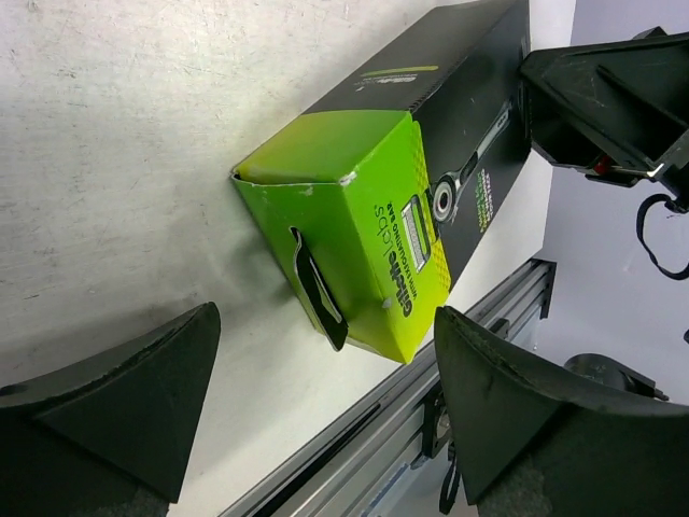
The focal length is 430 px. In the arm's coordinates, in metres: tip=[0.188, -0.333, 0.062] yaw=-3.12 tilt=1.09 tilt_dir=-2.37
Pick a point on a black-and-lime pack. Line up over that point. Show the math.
Black-and-lime pack: at (374, 196)
Spot straight below the gripper: (243, 289)
Error right in the image ~ 0.012 m
Error up in the image ~ 0.040 m
Image right, in the arm's axes = (cos(yaw), sin(yaw)) = (cos(-3.12), sin(-3.12)) = (-1.000, -0.022)
Image up, in the arm's axes = (-sin(yaw), cos(yaw)) = (0.022, -1.000)
Move = error right * image right + error up * image up = 0.012 * (-1.000, -0.022) + 0.040 * (0.022, -1.000) = (-0.011, -0.040) m
Goal = tip + move = (0.188, -0.333) + (-0.011, -0.040) = (0.177, -0.373) m
Length of the move = sqrt((-0.011)**2 + (-0.040)**2) = 0.041 m
Lined up to begin with (within 0.02 m)? 0.041 >= 0.02, so no
